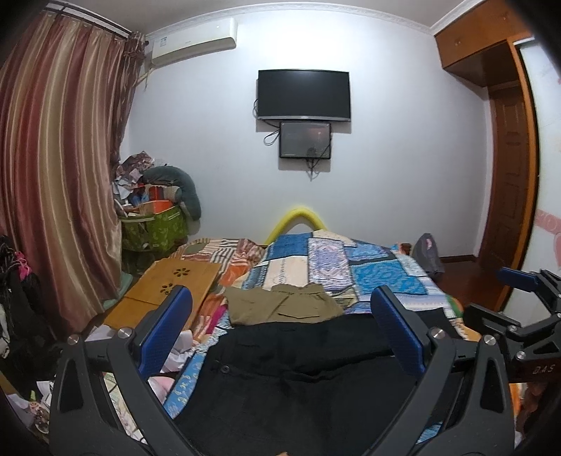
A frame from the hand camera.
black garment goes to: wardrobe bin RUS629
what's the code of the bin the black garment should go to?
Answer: RUS629
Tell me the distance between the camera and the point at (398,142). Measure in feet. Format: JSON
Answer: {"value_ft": 5.1}
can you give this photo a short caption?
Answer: clothes on a bed in a cluttered room
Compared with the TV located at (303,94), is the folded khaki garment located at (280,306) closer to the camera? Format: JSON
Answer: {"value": true}
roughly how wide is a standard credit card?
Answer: a standard credit card is about 8.6 cm wide along its long side.
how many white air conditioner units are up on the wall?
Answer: just one
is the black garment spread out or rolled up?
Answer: spread out
